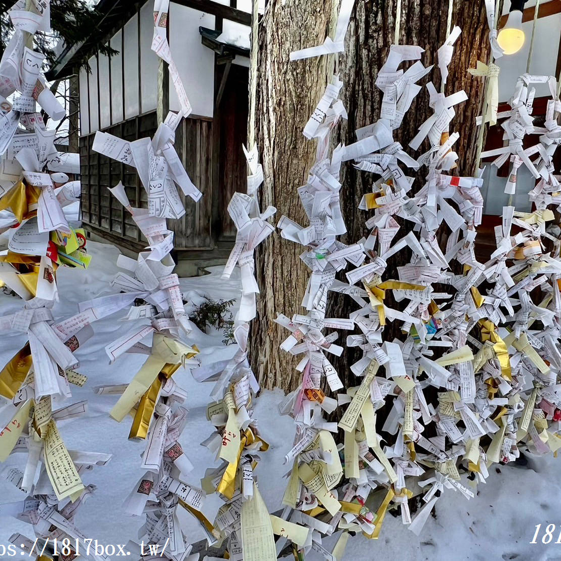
estimated width of the glowing light bulb (cm) = 6
distance from camera to the glowing light bulb (cm) = 117
object length the glowing light bulb (cm) = 11
